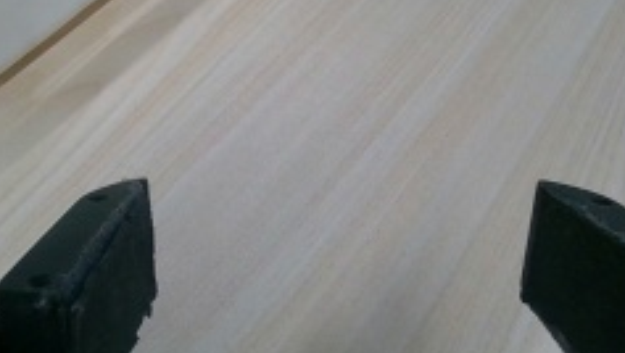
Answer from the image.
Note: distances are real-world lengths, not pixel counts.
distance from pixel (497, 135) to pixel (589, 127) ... 3.2 cm.
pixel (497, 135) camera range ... 19.1 cm.
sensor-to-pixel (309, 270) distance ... 16.3 cm.
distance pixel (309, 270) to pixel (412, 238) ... 3.2 cm.
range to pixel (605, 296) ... 8.0 cm.
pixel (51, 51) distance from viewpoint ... 20.2 cm.
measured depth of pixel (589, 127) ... 19.4 cm.
